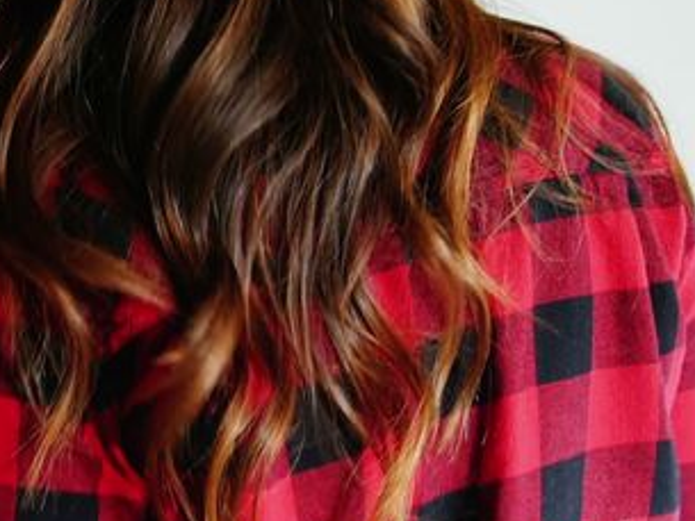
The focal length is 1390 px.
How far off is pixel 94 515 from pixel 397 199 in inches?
8.0

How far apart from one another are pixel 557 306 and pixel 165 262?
0.19m

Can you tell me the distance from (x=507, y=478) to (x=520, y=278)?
10 centimetres

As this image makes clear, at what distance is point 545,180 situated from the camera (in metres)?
0.68

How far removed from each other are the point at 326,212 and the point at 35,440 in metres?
0.17

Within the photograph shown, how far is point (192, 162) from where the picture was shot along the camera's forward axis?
0.60m

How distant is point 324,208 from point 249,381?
8 cm

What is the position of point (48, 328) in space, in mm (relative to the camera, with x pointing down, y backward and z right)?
(31, -619, -134)

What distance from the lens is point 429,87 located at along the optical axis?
0.64m

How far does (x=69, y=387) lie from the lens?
0.62 m

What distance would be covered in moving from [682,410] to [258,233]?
35 cm

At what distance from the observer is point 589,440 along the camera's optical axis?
2.39ft

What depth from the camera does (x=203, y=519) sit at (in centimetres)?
64

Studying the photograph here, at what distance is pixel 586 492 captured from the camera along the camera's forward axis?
735 mm

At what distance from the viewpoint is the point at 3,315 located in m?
0.63

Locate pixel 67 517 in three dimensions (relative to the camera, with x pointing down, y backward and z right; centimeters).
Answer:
(12, -65, -13)

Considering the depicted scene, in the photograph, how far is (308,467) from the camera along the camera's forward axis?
0.67 meters

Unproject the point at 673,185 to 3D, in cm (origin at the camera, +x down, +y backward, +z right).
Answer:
(-4, -75, 16)
